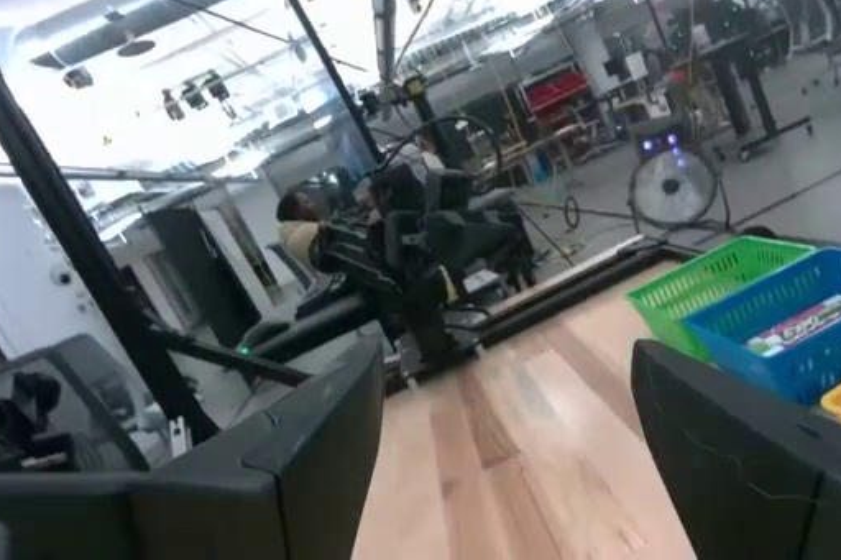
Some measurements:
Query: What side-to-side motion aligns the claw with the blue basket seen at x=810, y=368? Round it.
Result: I'd say 24 cm right.
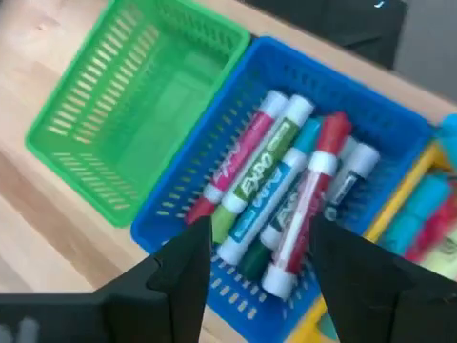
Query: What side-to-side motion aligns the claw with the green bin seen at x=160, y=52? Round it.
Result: I'd say 7 cm left.
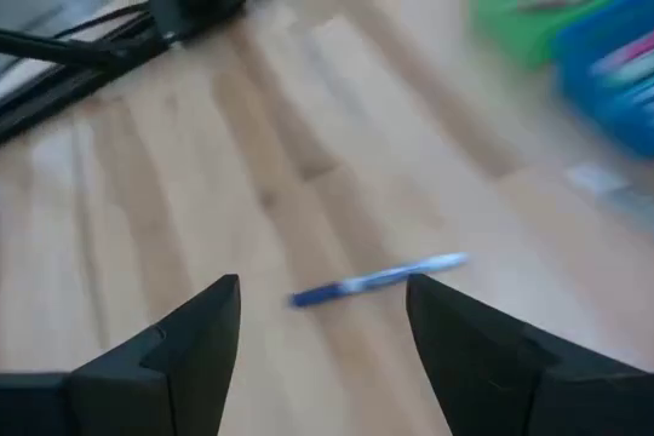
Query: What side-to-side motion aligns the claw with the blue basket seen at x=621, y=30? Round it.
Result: I'd say 25 cm right.
